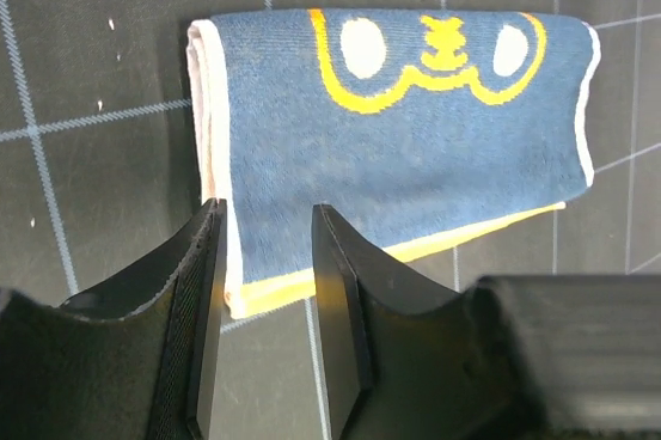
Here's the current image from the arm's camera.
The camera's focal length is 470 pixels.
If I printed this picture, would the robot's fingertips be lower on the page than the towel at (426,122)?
yes
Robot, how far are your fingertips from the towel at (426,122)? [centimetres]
12.4
